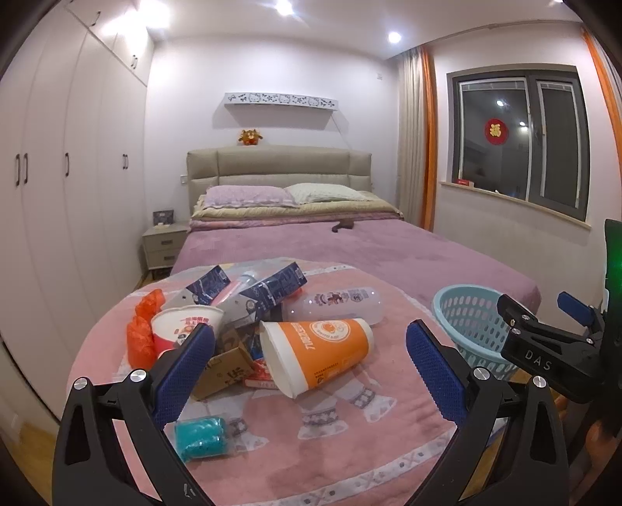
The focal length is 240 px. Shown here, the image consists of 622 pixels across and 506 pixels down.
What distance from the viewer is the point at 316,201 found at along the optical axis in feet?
6.114

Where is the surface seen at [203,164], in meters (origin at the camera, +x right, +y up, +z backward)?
(-0.982, 0.849, -1.900)

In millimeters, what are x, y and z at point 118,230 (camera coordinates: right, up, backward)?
(-1451, 204, -1356)

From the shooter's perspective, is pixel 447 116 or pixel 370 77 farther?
pixel 370 77

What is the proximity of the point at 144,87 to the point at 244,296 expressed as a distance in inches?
101.08

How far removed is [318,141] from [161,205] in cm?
178.7

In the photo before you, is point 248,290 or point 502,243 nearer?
point 248,290

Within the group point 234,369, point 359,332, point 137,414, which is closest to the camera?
point 137,414

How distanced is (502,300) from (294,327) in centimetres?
21.3

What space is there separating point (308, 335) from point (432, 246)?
1331 mm

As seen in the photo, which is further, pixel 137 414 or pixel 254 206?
pixel 254 206

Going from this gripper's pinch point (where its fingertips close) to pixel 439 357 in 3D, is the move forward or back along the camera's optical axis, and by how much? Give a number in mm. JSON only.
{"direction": "back", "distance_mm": 53}

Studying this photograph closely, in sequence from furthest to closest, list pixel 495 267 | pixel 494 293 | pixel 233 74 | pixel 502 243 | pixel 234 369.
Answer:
1. pixel 233 74
2. pixel 502 243
3. pixel 495 267
4. pixel 494 293
5. pixel 234 369

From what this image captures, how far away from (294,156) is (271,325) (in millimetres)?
2187

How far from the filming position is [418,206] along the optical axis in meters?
2.397

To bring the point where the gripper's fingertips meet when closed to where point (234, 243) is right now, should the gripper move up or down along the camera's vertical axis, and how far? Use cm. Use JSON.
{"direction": "up", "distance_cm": 11.2}

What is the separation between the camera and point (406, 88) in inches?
85.00

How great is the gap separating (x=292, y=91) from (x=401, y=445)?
2699mm

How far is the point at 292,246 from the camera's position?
125.3 centimetres

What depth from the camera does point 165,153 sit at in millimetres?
1881

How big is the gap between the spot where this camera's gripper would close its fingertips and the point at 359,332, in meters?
0.149

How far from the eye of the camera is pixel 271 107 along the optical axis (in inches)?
81.42

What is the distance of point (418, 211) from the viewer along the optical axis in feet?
7.909

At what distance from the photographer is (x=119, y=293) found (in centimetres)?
130.7

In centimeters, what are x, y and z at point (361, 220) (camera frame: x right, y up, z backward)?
(40.1, 29.7, -188.8)

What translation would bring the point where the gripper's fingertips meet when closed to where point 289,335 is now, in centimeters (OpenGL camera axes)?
(-2.2, -4.5, -10.7)

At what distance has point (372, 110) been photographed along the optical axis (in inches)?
95.12
